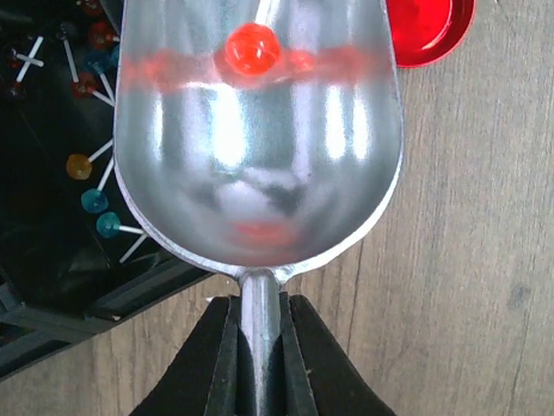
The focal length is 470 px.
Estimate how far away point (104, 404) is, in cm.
30.3
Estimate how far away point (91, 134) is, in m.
0.273
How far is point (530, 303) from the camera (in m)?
0.262
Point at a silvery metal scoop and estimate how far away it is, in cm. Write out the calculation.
Position in the image: (253, 148)
Endpoints: (116, 153), (400, 153)
Apparent size = 400 - 116 = 284 px
Actual size ~ 6.0 cm
Distance = focal length * actual size / apparent size = 470 * 6.0 / 284 = 9.9 cm
